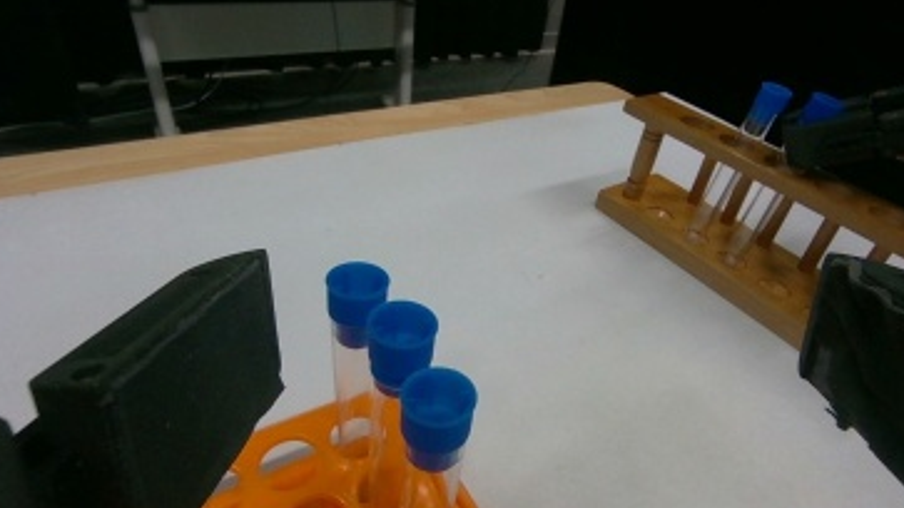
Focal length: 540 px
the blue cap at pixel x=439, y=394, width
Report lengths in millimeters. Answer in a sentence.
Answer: The estimated width of the blue cap at pixel x=439, y=394 is 14 mm.
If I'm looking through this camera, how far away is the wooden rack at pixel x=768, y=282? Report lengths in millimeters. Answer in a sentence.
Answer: The camera is separated from the wooden rack at pixel x=768, y=282 by 337 mm.
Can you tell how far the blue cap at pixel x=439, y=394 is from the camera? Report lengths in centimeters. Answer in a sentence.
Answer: The blue cap at pixel x=439, y=394 sits 11.9 cm from the camera.
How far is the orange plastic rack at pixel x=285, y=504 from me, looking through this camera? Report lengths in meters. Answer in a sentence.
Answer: Looking through the camera, the orange plastic rack at pixel x=285, y=504 is about 0.156 m away.
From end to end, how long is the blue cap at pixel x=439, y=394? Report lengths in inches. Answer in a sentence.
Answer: The longest measurement of the blue cap at pixel x=439, y=394 is around 0.9 in.
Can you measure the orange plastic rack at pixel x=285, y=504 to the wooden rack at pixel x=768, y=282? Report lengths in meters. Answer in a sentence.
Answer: distance from the orange plastic rack at pixel x=285, y=504 to the wooden rack at pixel x=768, y=282 is roughly 0.301 m
